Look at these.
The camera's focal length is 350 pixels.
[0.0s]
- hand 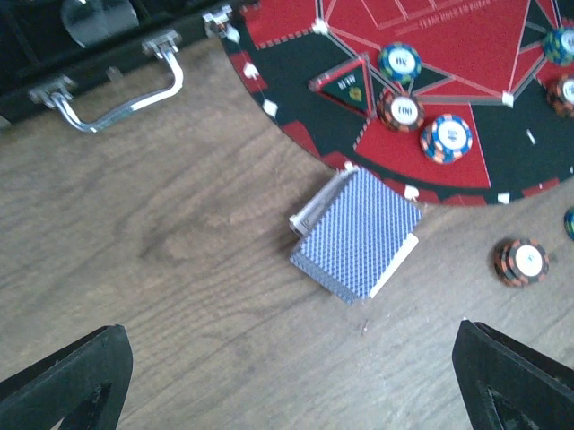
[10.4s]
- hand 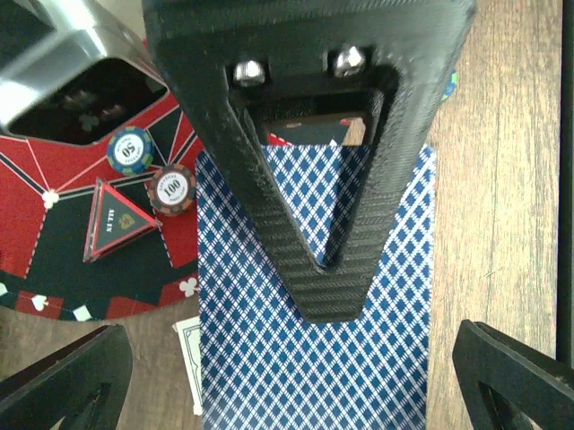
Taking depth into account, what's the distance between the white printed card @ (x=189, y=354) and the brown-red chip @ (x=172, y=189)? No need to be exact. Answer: 0.12 metres
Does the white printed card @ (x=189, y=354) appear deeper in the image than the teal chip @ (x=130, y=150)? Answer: No
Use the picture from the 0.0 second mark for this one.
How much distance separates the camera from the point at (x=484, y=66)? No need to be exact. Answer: 0.36 metres
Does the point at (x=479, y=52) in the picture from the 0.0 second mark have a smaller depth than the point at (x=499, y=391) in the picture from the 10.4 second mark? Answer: No
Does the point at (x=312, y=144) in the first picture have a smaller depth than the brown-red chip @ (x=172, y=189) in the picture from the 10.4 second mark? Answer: No
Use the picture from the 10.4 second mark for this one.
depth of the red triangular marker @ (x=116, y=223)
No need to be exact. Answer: 0.28 metres
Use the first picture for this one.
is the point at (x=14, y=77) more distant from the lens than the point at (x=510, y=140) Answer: No
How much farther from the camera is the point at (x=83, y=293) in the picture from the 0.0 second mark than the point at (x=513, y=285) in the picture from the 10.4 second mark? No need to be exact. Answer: 0.04 metres
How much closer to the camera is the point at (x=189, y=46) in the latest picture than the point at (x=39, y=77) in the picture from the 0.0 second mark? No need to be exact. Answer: 0.20 metres
